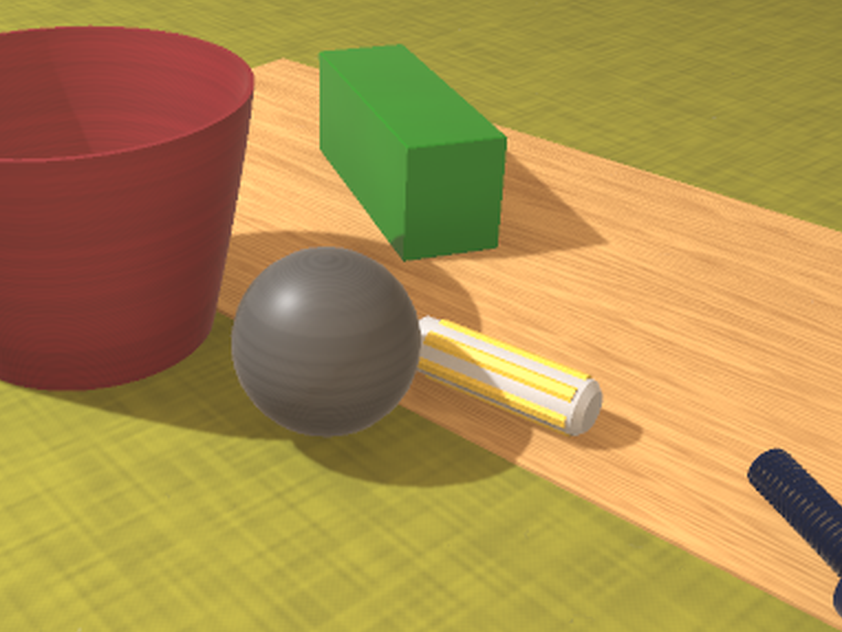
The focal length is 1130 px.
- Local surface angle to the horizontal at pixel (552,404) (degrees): 68
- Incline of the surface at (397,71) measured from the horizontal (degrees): 0
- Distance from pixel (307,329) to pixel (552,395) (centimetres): 9
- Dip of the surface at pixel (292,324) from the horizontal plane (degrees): 50
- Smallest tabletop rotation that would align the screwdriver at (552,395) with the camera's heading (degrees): 57
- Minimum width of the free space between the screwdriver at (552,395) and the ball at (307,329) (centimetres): 1
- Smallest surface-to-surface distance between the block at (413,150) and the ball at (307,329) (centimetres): 9
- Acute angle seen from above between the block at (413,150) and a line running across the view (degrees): 69
